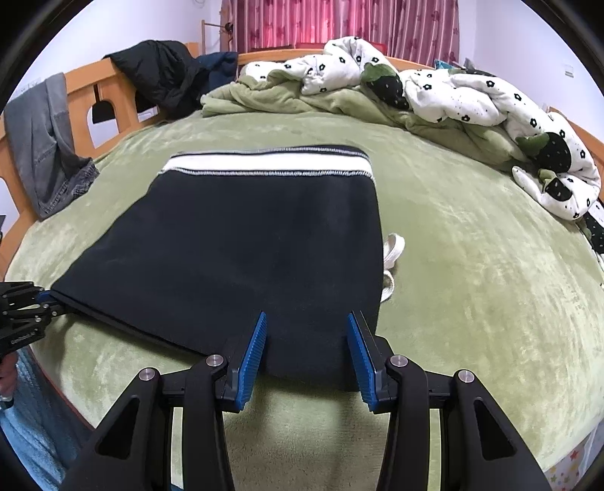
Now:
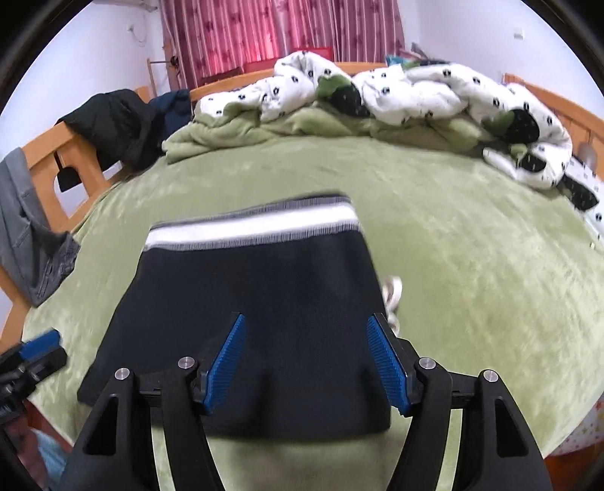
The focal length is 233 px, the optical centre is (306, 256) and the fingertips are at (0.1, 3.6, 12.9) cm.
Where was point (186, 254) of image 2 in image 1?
[199, 179]
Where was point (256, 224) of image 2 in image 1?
[273, 160]
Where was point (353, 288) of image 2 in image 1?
[356, 230]
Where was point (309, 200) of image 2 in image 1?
[328, 149]
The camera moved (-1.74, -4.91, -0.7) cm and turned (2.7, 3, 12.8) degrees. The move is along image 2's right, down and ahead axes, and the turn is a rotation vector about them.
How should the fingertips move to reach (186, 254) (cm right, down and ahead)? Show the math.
Same point in image 1: (199, 179)
Lens distortion: too large to triangulate
Depth by eye ≈ 25.9 cm
Right of the camera ≈ -14.8 cm
Down from the camera ≈ -0.3 cm
From the fingertips = (right, down, depth) - fingertips = (-14.8, -0.3, 25.9) - (0.1, 3.6, 12.9) = (-14.9, -3.9, 13.0) cm
Between the fingers? no
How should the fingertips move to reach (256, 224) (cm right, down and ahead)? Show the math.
Same point in image 1: (273, 160)
Lens distortion: too large to triangulate
Depth by eye ≈ 26.1 cm
Right of the camera ≈ -5.7 cm
Down from the camera ≈ -3.8 cm
From the fingertips = (right, down, depth) - fingertips = (-5.7, -3.8, 26.1) - (0.1, 3.6, 12.9) = (-5.8, -7.4, 13.2) cm
Between the fingers? no
